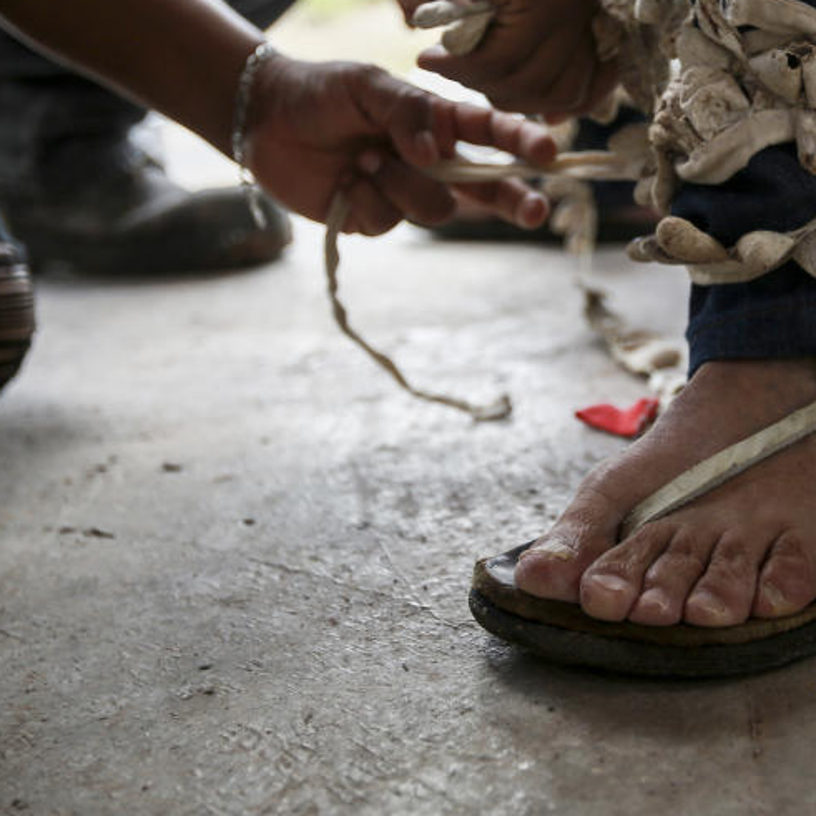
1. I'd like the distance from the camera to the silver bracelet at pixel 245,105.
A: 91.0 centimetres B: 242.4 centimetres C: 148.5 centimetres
A: 91.0 centimetres
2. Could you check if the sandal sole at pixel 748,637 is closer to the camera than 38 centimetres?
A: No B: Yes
A: No
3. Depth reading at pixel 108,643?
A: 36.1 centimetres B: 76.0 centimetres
B: 76.0 centimetres
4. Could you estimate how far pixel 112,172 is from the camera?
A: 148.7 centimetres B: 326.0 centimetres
A: 148.7 centimetres
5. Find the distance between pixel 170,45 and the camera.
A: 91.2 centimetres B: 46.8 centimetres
A: 91.2 centimetres
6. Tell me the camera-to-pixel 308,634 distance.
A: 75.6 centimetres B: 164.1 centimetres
A: 75.6 centimetres
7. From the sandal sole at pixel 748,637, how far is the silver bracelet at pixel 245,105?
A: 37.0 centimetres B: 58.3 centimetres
A: 37.0 centimetres
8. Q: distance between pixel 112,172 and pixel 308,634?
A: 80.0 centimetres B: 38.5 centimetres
A: 80.0 centimetres
